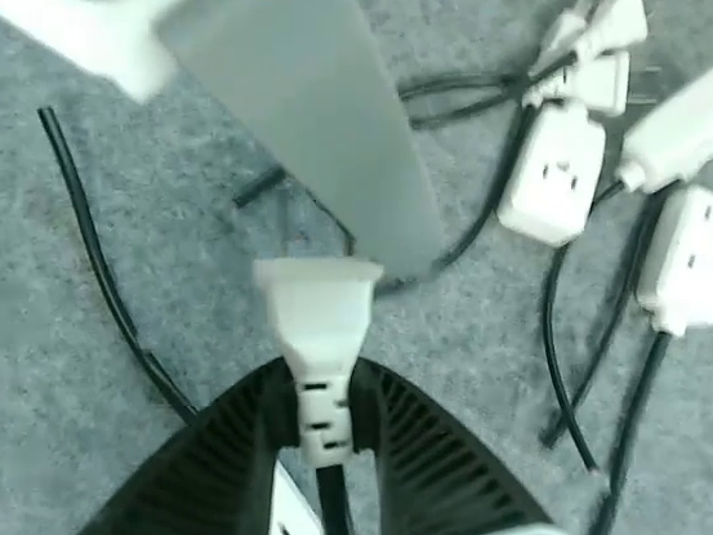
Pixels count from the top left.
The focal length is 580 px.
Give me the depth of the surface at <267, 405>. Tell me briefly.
The distance between the lens and the surface at <267, 405> is 109 mm.
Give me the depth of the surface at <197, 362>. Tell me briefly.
The distance between the lens and the surface at <197, 362> is 211 mm.
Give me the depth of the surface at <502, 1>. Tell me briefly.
The distance between the lens and the surface at <502, 1> is 256 mm.
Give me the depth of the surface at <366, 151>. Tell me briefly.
The distance between the lens and the surface at <366, 151> is 87 mm.
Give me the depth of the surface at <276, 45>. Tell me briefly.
The distance between the lens and the surface at <276, 45> is 71 mm.
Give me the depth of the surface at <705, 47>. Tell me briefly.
The distance between the lens and the surface at <705, 47> is 262 mm.
